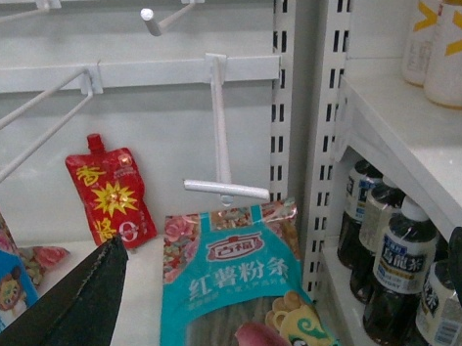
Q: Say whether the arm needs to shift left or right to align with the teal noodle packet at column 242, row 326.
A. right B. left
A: B
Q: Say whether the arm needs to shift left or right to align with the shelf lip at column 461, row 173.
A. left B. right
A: B
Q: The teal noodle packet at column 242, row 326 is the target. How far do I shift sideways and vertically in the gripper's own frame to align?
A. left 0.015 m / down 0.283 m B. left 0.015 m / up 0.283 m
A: A
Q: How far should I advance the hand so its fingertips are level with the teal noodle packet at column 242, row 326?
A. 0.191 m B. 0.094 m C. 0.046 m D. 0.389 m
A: A
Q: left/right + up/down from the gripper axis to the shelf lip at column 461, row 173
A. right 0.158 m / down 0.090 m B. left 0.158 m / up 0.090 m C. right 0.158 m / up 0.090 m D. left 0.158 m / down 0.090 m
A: A
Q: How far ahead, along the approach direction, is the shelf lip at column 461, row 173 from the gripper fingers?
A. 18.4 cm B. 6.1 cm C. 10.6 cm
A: A
